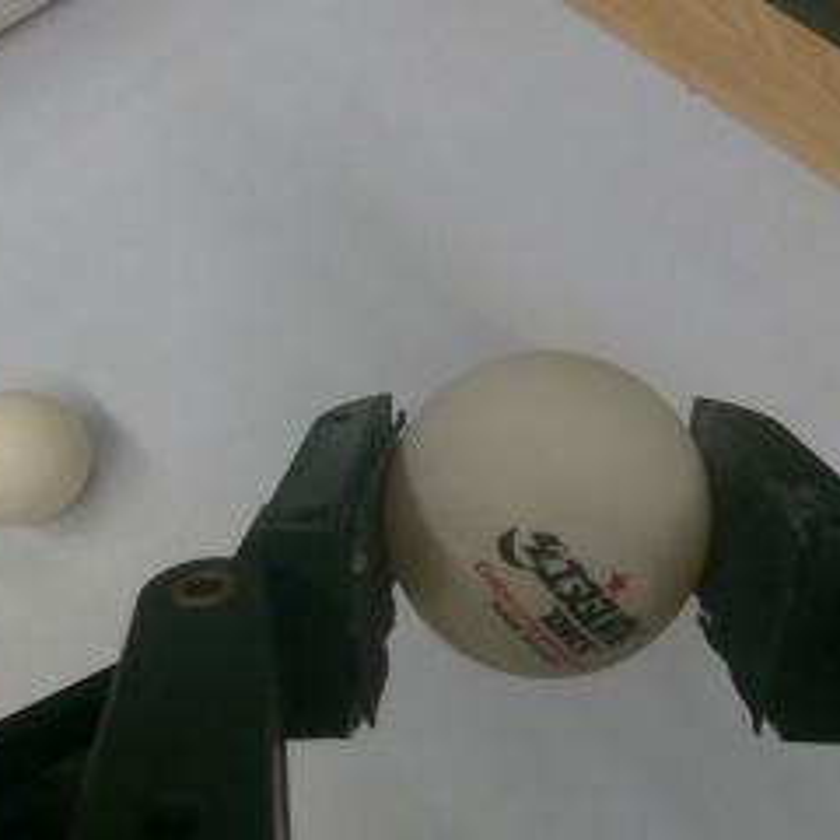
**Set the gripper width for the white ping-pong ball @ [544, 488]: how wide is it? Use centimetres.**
3.8 centimetres

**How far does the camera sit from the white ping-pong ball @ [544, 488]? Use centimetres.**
8.4 centimetres

